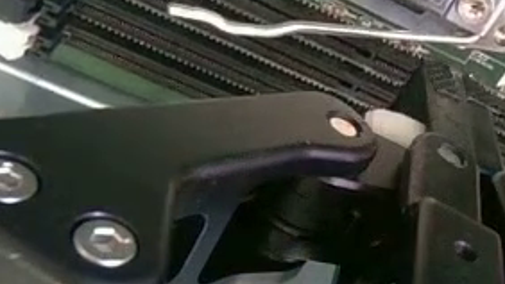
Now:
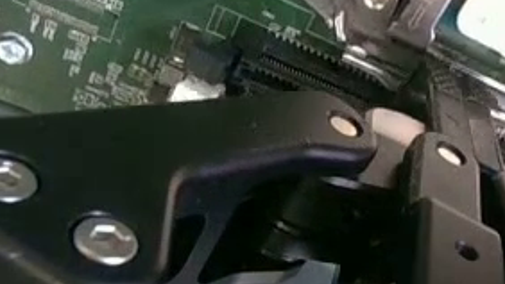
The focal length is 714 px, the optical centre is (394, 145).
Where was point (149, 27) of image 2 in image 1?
out of view
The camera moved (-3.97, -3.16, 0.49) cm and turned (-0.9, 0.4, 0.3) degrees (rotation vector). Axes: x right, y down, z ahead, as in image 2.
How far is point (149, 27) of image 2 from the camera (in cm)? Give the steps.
Same point in image 1: out of view, so can't triangulate
Estimated depth ≈ 15.5 cm
